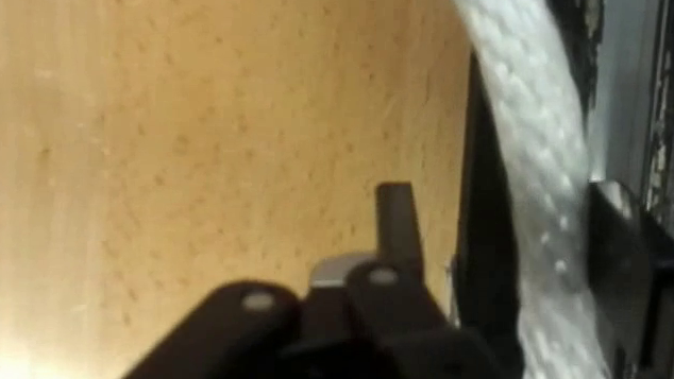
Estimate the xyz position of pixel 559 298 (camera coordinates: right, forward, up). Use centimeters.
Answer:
(4.5, 15.4, -2.2)

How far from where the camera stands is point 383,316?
4.37 inches

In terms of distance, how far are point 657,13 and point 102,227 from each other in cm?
16.2

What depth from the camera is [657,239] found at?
13.0 cm

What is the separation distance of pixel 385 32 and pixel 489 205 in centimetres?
7.2

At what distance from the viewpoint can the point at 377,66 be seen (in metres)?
0.227

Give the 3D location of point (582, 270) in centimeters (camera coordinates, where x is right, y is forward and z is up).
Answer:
(5.0, 15.4, -1.6)

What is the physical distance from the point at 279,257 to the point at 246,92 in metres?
0.049

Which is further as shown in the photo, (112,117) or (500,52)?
(112,117)

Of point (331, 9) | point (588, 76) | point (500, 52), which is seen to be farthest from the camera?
point (331, 9)

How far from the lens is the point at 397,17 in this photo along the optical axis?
225 millimetres

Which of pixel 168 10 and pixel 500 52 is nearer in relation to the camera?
pixel 500 52

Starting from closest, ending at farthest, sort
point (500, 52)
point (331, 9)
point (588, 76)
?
point (500, 52)
point (588, 76)
point (331, 9)

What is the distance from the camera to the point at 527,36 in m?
0.147

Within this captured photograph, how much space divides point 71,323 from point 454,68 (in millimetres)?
137

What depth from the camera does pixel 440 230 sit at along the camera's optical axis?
9.10 inches

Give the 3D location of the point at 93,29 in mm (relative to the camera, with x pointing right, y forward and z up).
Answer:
(-68, 228, 45)

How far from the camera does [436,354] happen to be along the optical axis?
3.75 inches

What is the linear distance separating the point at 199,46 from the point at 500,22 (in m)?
0.107

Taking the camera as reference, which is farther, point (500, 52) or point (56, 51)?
point (56, 51)

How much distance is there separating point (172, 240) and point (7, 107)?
0.195 feet

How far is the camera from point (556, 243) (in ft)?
0.500

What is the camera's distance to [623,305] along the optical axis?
137mm
